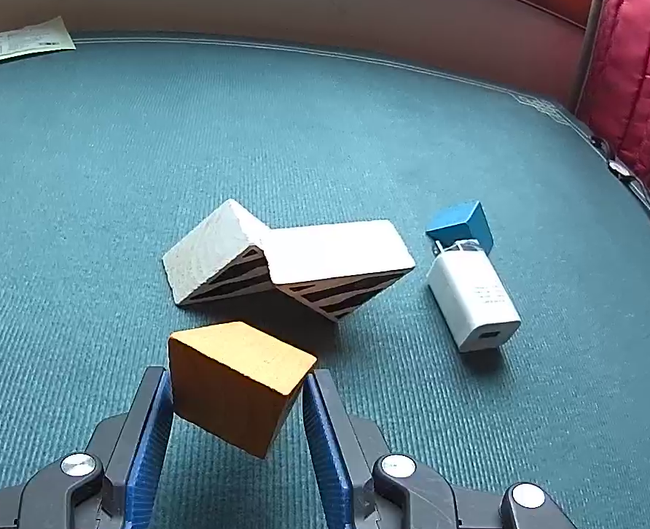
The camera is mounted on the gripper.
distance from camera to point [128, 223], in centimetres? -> 20.1 cm, roughly.
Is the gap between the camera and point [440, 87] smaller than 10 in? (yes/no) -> no
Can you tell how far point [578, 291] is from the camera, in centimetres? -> Depth: 24.8 cm.
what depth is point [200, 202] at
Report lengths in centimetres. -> About 22.5 cm from the camera.
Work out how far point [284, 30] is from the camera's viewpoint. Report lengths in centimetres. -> Point [284, 30] sits about 49.7 cm away.
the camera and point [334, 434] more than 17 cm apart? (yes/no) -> no
